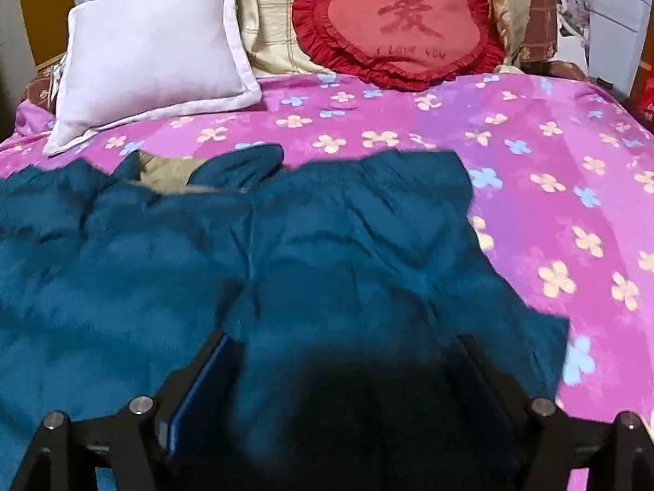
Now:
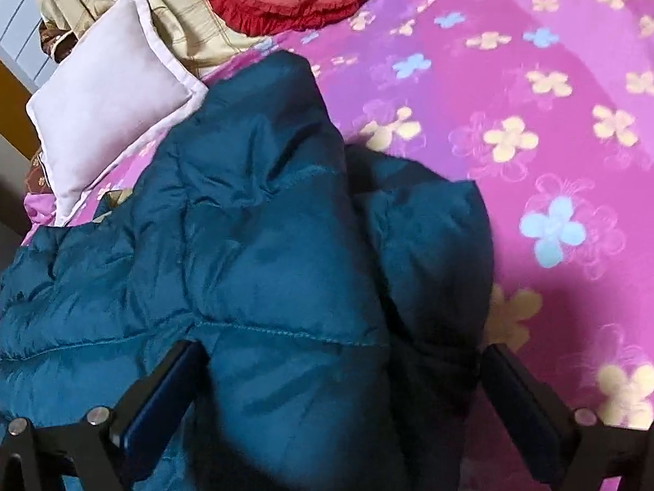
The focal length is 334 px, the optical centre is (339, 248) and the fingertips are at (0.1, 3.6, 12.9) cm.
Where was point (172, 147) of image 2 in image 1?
[337, 190]
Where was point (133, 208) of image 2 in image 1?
[250, 218]
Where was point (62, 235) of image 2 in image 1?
[105, 185]
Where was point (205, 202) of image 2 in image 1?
[378, 272]
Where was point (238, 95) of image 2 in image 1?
[422, 178]
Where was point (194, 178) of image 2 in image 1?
[362, 237]
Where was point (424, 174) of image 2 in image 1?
[512, 293]
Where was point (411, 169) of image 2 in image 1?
[505, 287]
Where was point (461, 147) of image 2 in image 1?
[523, 274]
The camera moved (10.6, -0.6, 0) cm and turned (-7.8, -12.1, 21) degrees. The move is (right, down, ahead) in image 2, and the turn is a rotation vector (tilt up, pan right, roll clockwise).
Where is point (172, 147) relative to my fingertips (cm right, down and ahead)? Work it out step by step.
Match in image 1: (337, 190)
Lens distortion: too large to triangulate
Depth by eye ≈ 15.2 cm
Right of the camera ≈ -8.6 cm
Down from the camera ≈ -5.2 cm
Offset = (right, down, depth) − fingertips = (-8.6, -5.2, 15.2) − (0.1, 3.6, 12.9) = (-8.7, -8.8, 2.3) cm
Would closing now pinch that exact spot? no
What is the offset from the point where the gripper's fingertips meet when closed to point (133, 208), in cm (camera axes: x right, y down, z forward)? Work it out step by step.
Match in image 1: (250, 218)
Lens distortion: too large to triangulate
Depth by eye ≈ 16.1 cm
Right of the camera ≈ -11.6 cm
Down from the camera ≈ -2.3 cm
Offset = (right, down, depth) − fingertips = (-11.6, -2.3, 16.1) − (0.1, 3.6, 12.9) = (-11.7, -5.9, 3.2) cm
Would closing now pinch that exact spot? no
